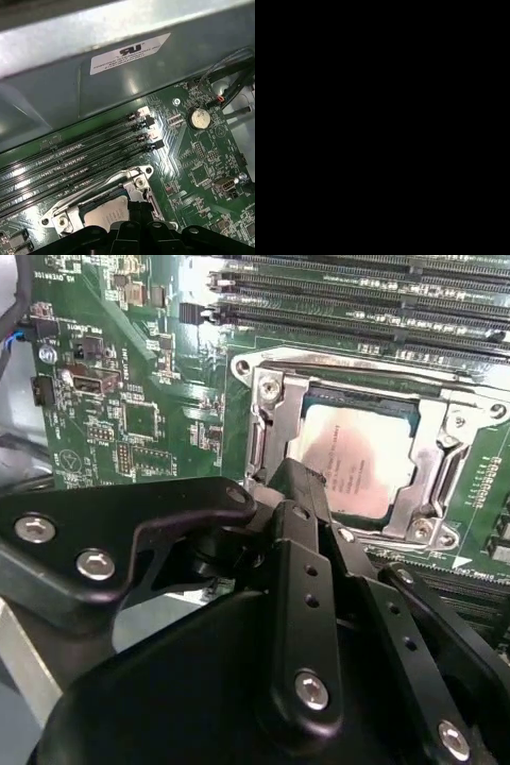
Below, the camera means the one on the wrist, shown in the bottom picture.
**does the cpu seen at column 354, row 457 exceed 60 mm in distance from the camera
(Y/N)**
Y

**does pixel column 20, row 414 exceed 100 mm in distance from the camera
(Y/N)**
Y

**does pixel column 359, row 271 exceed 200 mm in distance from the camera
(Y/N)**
N

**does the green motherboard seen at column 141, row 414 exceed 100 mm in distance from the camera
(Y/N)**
Y

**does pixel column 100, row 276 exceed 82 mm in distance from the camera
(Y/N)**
Y

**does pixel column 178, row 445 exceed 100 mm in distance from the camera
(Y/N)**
Y

